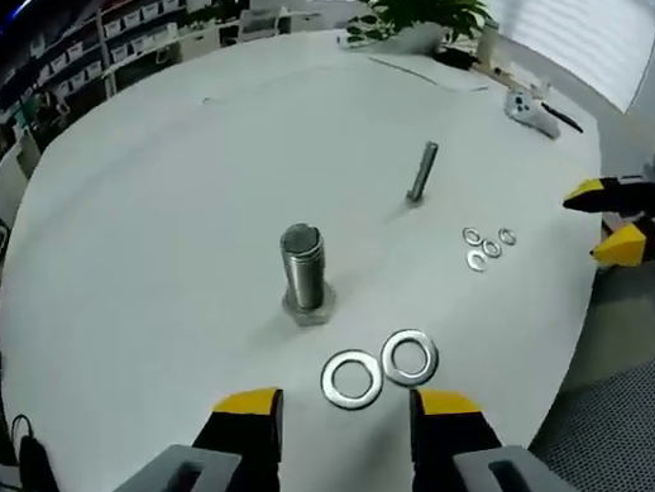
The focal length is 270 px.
(1) From the viewpoint of this shot, is the thick threaded stud near (301, 264) under 4.7 centimeters away? Write 1 for yes and 0 for no.
Solution: 0
(2) Is it the case that the white table near (173, 219) lies farther from the camera than pixel (245, 84)? Write 1 for yes and 0 for no.
Solution: 0
(3) What's the depth of the thinner bolt near (422, 172) in this frame?
Solution: About 19.7 centimeters.
(4) Depth to pixel (211, 463), please.
Solution: Close to 4.9 centimeters.
(5) Tell me how far into the scene pixel (508, 315) sits, measured from the camera.
Solution: I'd estimate 16.1 centimeters.
(6) Identify whichever of pixel (336, 428) and pixel (428, 318) lies farther from the camera.
Solution: It's pixel (428, 318).
(7) I'm trying to figure out if pixel (540, 165) or pixel (173, 414) is closer to the camera. Which?
Solution: Pixel (173, 414), I think.
